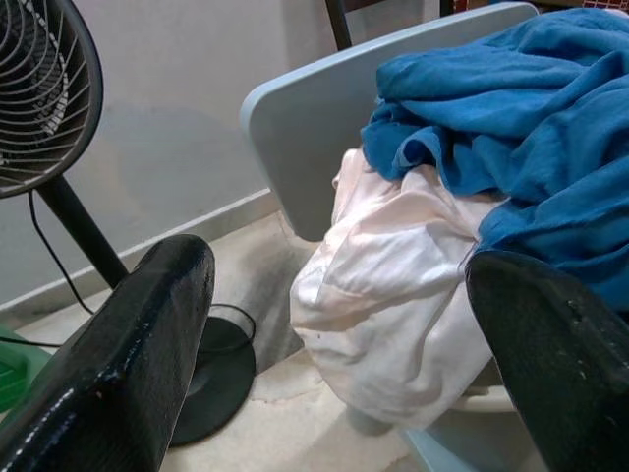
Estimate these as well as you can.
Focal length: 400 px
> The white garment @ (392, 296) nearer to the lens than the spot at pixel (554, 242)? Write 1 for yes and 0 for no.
0
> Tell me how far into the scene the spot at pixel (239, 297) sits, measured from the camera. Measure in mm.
1015 mm
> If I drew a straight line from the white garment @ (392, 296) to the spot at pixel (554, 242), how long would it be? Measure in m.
0.084 m
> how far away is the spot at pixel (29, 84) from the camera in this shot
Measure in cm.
38.8 cm
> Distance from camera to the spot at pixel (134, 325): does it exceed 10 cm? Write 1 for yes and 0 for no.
0
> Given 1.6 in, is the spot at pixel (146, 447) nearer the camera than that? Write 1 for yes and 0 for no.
0
